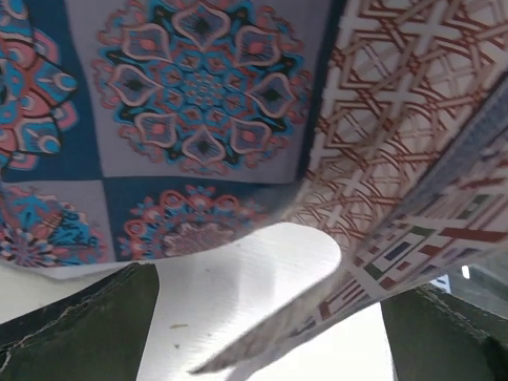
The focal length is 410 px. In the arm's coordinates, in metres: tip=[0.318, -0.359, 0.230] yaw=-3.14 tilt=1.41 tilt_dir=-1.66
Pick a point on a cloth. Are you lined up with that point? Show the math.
Cloth: at (128, 113)
Going straight down, the gripper lands at: (136, 361)
Offset right in the image ≈ -0.054 m
Offset up in the image ≈ 0.106 m
Image right, in the arm's axes = (cos(yaw), sin(yaw)) = (cos(-3.14), sin(-3.14)) = (-1.000, -0.002)
Image up, in the arm's axes = (-sin(yaw), cos(yaw)) = (0.002, -1.000)
Move = offset right × image right + offset up × image up = -0.054 × (-1.000, -0.002) + 0.106 × (0.002, -1.000) = (0.054, -0.106) m
New position = tip + move = (0.318, -0.359) + (0.054, -0.106) = (0.372, -0.465) m
Distance to move = √(0.054² + (-0.106)²) = 0.119 m
Lined up (within 0.02 m)? 0.119 ≥ 0.02, so no
